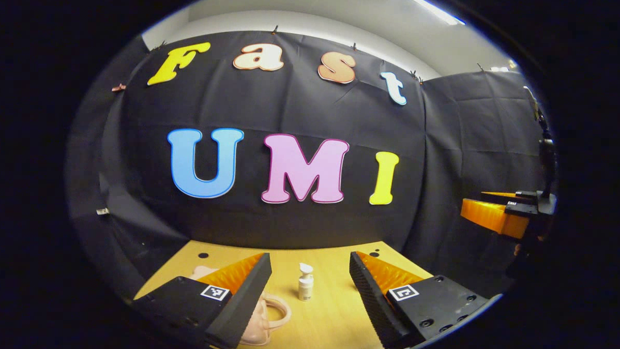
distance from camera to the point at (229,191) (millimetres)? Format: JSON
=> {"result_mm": 618}
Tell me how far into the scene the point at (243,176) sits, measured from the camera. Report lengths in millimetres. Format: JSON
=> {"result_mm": 624}
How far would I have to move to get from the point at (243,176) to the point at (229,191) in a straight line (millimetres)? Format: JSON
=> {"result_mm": 94}
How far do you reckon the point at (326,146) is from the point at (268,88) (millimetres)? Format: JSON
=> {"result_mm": 392}
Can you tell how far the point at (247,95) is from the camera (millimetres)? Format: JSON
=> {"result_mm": 597}
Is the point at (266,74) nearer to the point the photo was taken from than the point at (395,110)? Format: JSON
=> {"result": true}
